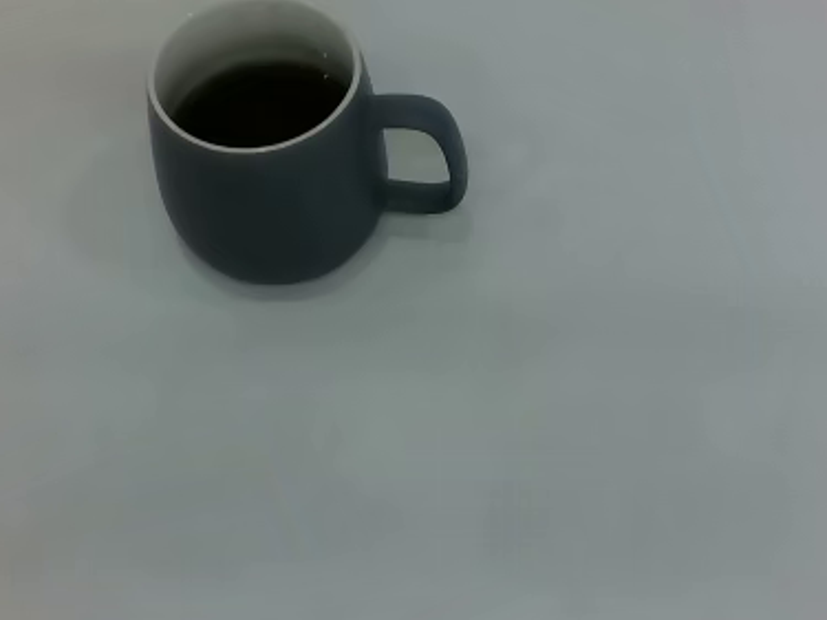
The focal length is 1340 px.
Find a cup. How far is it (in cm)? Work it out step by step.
Position in the image: (263, 197)
Edges: (226, 2), (356, 253)
Apparent size = √((356 − 226)² + (253 − 2)²) = 283 px
Actual size ≈ 11.6 cm
Distance from the camera = focal length × actual size / apparent size = 1340 × 11.6 / 283 = 54.9 cm
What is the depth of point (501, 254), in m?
0.598
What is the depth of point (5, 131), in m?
0.631
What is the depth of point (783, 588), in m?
0.519
